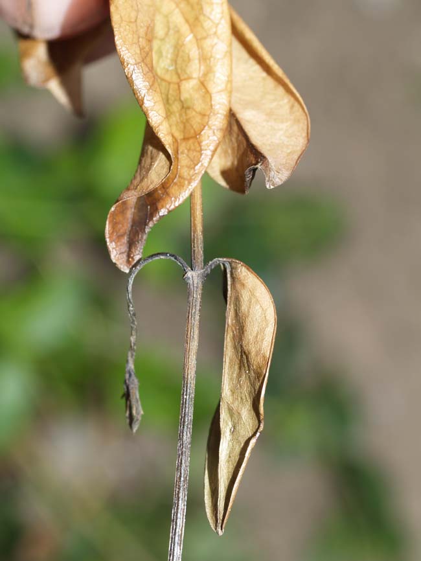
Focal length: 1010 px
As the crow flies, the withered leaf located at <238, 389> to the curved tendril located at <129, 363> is 18 millimeters.
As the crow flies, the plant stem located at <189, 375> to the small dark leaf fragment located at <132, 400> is 19 millimeters.
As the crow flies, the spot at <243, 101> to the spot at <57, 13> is 50 millimeters.
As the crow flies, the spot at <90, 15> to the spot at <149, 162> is 57 millimeters.
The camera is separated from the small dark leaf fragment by 162 millimeters.
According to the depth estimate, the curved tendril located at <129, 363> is 160 millimeters from the camera.
